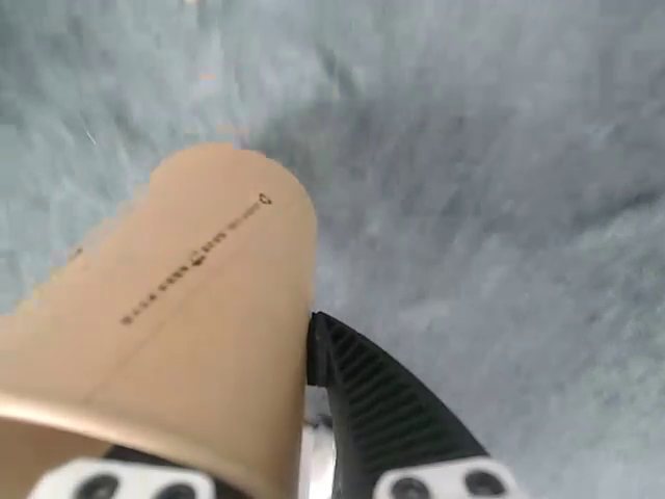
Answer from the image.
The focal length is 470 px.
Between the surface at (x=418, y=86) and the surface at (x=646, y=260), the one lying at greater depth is the surface at (x=646, y=260).
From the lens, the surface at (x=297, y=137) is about 18.1 cm away.
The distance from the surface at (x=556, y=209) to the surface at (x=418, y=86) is 7.6 cm.
